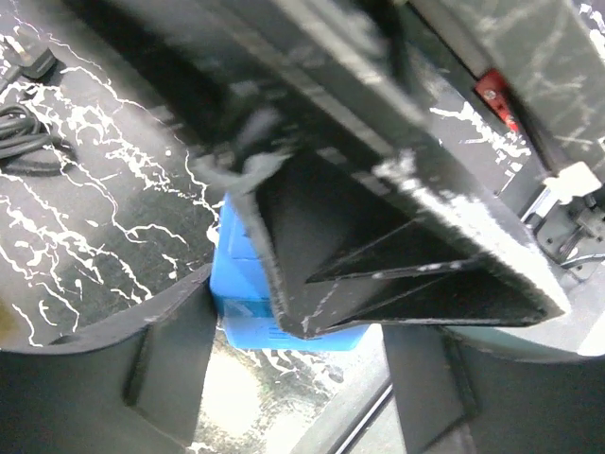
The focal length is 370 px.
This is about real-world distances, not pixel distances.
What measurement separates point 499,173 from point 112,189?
411 millimetres

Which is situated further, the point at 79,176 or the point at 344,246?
the point at 79,176

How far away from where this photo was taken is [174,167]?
0.378 meters

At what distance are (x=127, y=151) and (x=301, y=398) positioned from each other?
0.303 m

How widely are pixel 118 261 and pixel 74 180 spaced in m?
0.096

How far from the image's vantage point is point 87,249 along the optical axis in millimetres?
359

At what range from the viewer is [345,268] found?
8.6cm

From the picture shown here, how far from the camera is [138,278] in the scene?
35.8 cm

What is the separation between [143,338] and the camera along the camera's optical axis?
0.083 m

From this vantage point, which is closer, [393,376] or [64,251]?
[393,376]

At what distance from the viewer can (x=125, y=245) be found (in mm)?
363

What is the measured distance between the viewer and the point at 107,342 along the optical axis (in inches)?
2.85

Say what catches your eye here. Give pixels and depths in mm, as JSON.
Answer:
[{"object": "black plug", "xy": [34, 61], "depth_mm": 364}]

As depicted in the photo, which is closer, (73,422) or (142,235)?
(73,422)

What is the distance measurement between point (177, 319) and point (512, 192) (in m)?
0.405

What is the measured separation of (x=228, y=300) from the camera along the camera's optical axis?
12.1 centimetres

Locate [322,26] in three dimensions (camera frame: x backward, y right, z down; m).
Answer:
(-0.035, 0.002, -0.020)

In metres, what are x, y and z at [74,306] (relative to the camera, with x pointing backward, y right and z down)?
(-0.350, -0.220, 0.073)
